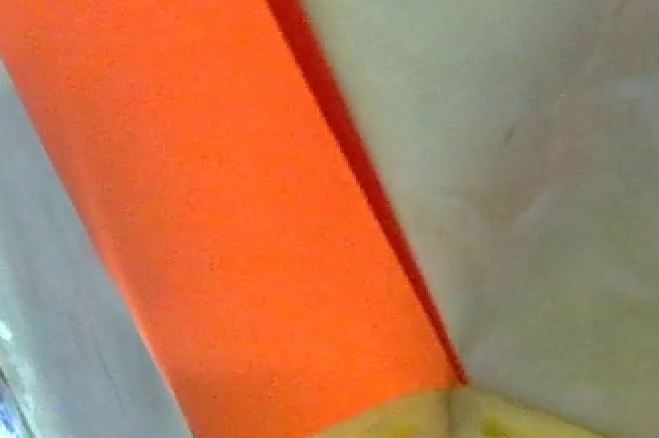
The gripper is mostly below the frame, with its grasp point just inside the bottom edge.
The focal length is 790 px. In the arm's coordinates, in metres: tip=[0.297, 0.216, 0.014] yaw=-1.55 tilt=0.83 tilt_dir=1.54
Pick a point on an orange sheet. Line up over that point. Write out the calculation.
Orange sheet: at (203, 169)
Spot straight below the gripper: (468, 415)
Offset right in the image: about -0.049 m
Offset up in the image: about 0.019 m
Image right, in the arm's axes = (cos(yaw), sin(yaw)) = (cos(-1.55), sin(-1.55)) = (0.021, -1.000)
Image up, in the arm's axes = (-sin(yaw), cos(yaw)) = (1.000, 0.021)
Move = offset right * image right + offset up * image up = -0.049 * (0.021, -1.000) + 0.019 * (1.000, 0.021) = (0.018, 0.049) m
Target = tip + move = (0.297, 0.216) + (0.018, 0.049) = (0.315, 0.265) m
Distance to move = sqrt(0.018^2 + 0.049^2) = 0.052 m
Lined up already (within 0.02 m)? 0.052 >= 0.02, so no
